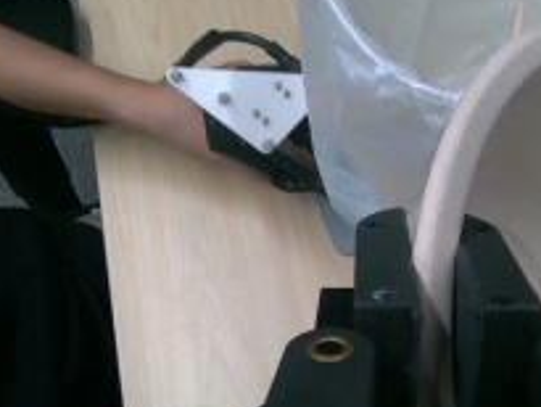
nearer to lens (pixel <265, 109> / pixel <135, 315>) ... pixel <265, 109>
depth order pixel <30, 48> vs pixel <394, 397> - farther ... pixel <30, 48>
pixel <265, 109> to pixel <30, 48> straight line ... 22.2 centimeters
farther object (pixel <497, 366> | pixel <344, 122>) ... pixel <344, 122>
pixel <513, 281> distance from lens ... 7.7 centimeters
